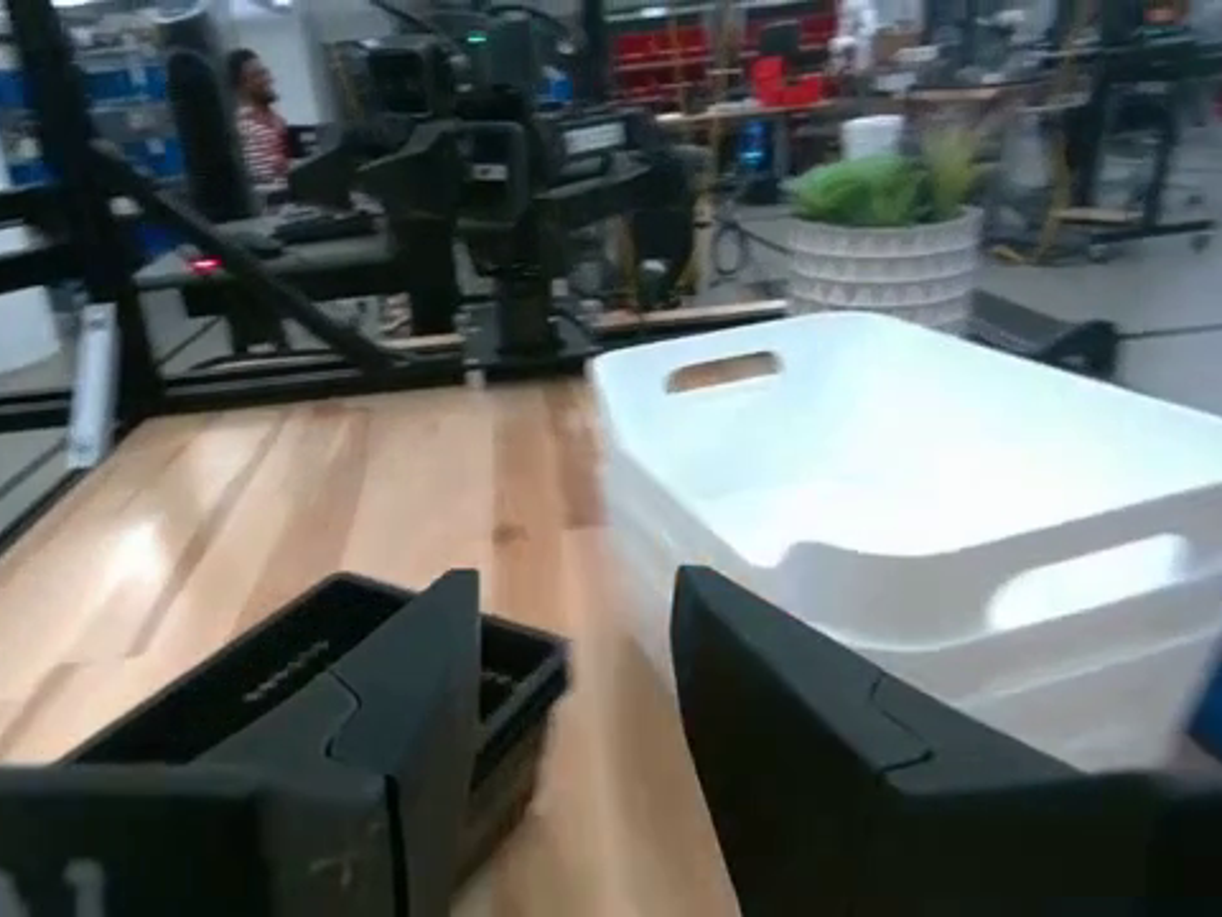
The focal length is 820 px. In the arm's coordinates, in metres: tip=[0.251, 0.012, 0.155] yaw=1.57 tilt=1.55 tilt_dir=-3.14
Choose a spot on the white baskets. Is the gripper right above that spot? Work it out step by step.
White baskets: at (927, 510)
Where the gripper would land: below the image
Gap right in the image ≈ 0.172 m
Gap up in the image ≈ 0.242 m
Image right, in the arm's axes = (cos(yaw), sin(yaw)) = (cos(1.57), sin(1.57)) = (0.001, 1.000)
Image up, in the arm's axes = (-sin(yaw), cos(yaw)) = (-1.000, 0.001)
Move = gap right * image right + gap up * image up = 0.172 * (0.001, 1.000) + 0.242 * (-1.000, 0.001) = (-0.242, 0.172) m
New position = tip + move = (0.251, 0.012) + (-0.242, 0.172) = (0.009, 0.184) m
Distance to move = sqrt((-0.242)^2 + 0.172^2) = 0.297 m
Lined up (within 0.02 m)? 0.297 >= 0.02, so no
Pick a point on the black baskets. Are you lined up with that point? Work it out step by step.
Black baskets: at (276, 668)
Where the gripper would land: below the image
Gap right in the image ≈ -0.110 m
Gap up in the image ≈ 0.169 m
Image right, in the arm's axes = (cos(yaw), sin(yaw)) = (cos(1.57), sin(1.57)) = (0.001, 1.000)
Image up, in the arm's axes = (-sin(yaw), cos(yaw)) = (-1.000, 0.001)
Move = gap right * image right + gap up * image up = -0.110 * (0.001, 1.000) + 0.169 * (-1.000, 0.001) = (-0.169, -0.110) m
New position = tip + move = (0.251, 0.012) + (-0.169, -0.110) = (0.082, -0.098) m
Distance to move = sqrt((-0.169)^2 + (-0.110)^2) = 0.202 m
Lined up (within 0.02 m)? 0.202 >= 0.02, so no
